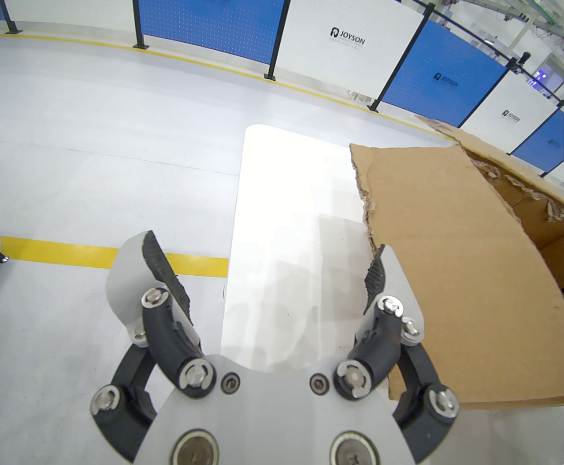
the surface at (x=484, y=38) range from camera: 204.9 centimetres
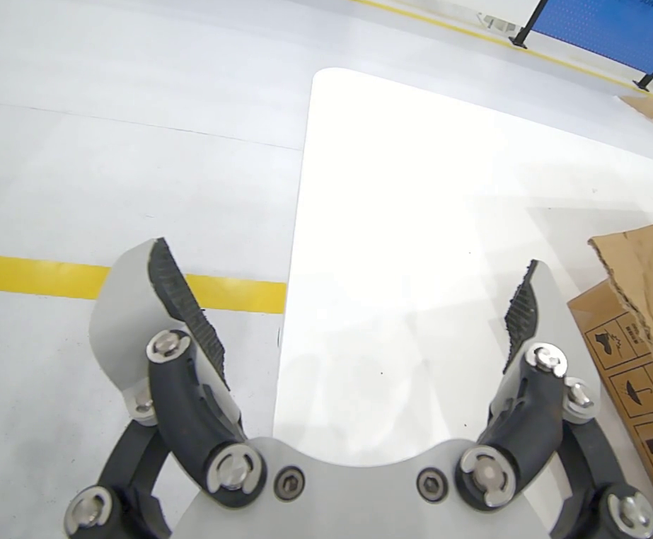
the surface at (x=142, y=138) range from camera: 117.4 centimetres
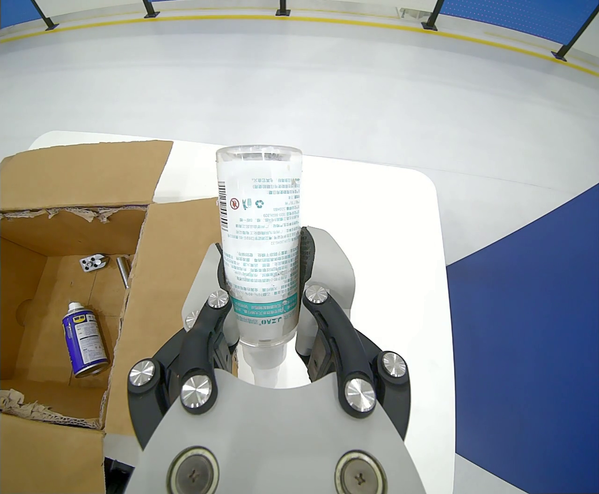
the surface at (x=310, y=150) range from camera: 135.9 centimetres
